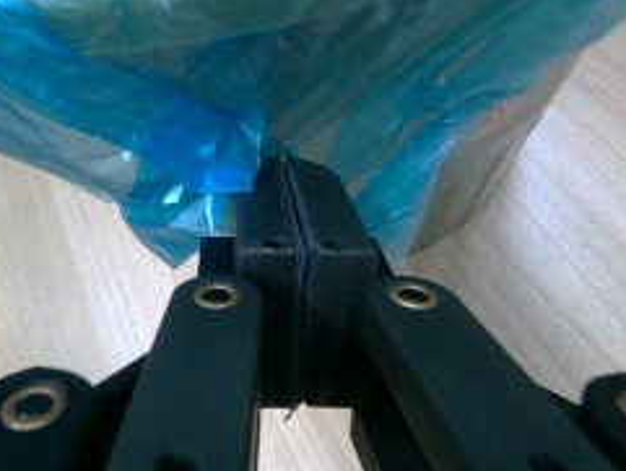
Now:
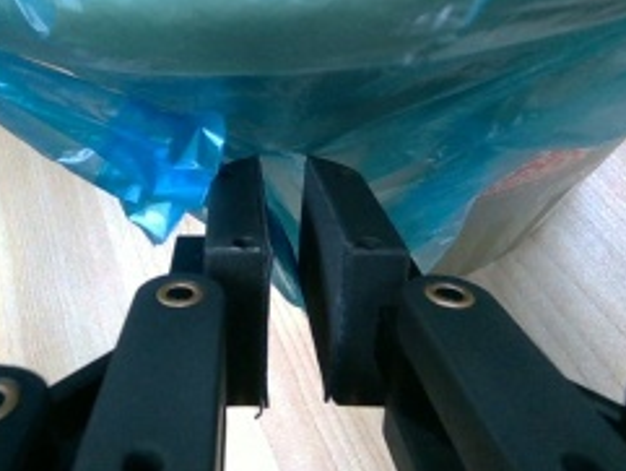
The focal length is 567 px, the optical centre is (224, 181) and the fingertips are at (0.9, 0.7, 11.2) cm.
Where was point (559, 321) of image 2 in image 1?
[501, 304]
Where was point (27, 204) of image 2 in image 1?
out of view
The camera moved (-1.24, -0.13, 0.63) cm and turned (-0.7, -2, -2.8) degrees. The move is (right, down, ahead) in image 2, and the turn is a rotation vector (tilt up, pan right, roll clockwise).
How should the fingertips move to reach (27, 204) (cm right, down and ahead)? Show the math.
In image 1: out of view, so can't triangulate
Estimated depth: about 30.3 cm
Right of the camera = (x - centre x) * depth / focal length = (27 - 224) * 30.3 / 567 = -10.5 cm
Down from the camera = (y - centre y) * depth / focal length = (204 - 181) * 30.3 / 567 = 1.2 cm
From the fingertips = (right, down, depth) - fingertips = (-10.5, 1.2, 30.3) - (0.9, 0.7, 11.2) = (-11.4, 0.5, 19.1) cm
Is that point where the fingertips would close? no
